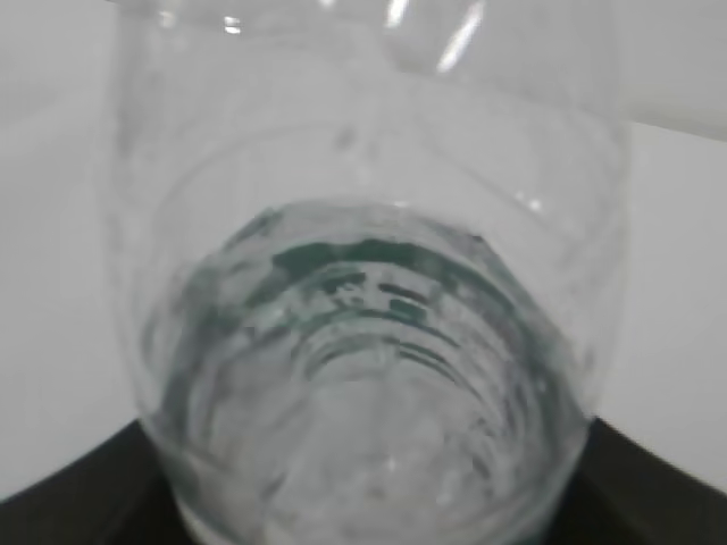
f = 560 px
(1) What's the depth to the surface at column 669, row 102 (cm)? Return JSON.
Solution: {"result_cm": 39.0}
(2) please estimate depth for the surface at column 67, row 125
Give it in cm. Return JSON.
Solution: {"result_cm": 34.5}
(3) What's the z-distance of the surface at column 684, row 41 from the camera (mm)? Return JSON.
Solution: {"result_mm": 363}
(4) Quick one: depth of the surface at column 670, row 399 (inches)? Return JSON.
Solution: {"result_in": 8.5}
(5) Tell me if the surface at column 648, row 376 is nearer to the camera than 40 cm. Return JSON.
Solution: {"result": true}
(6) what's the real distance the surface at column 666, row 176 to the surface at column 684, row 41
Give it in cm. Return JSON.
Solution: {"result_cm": 9.6}
